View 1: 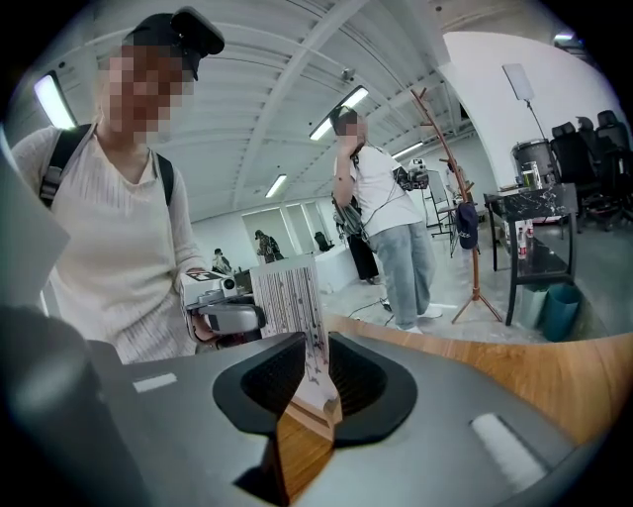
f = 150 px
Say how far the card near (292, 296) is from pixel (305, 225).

4.72 m.

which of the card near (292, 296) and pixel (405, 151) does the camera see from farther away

Pixel (405, 151).

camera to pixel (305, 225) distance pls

4.70 m.

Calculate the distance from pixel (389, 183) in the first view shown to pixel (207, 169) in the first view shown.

3.19 m.

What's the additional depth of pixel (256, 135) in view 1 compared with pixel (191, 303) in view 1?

1.74 m.

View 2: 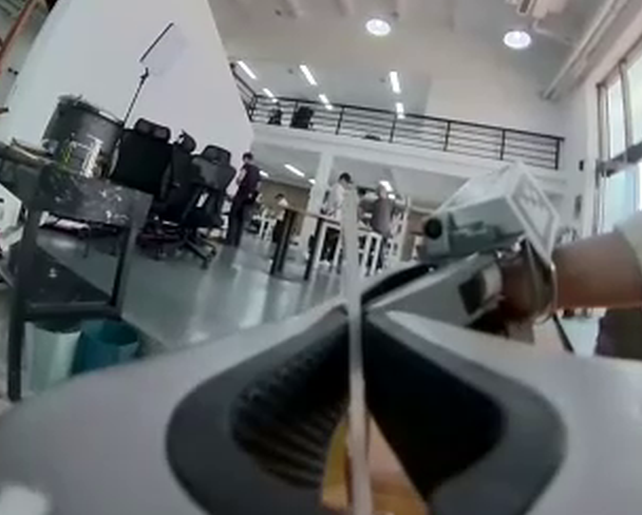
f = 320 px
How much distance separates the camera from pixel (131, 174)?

2.47 m.

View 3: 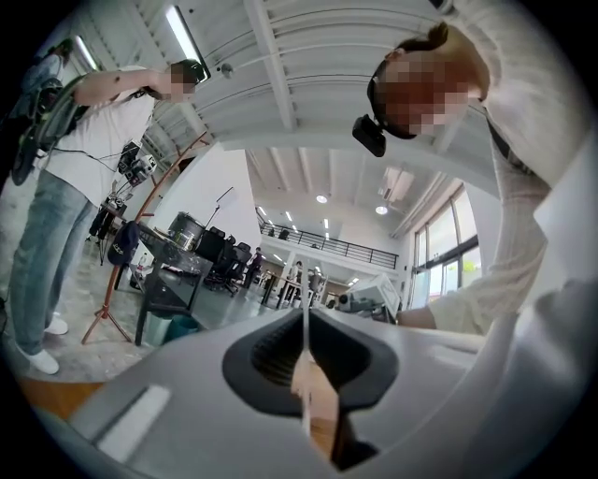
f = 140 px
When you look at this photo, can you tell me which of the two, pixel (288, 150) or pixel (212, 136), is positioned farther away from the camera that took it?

Pixel (288, 150).

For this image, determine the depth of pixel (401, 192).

4.44 m.

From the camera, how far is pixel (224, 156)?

2.46 m.

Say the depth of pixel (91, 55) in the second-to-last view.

1.89 m.

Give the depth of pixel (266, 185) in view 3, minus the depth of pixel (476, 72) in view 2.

2.28 m.

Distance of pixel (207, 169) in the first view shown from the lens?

2.25 m.

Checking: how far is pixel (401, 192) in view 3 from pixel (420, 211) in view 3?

1.03 m.

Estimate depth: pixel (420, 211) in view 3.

4.32 m.

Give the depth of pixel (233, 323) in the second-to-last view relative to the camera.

1.77 m.

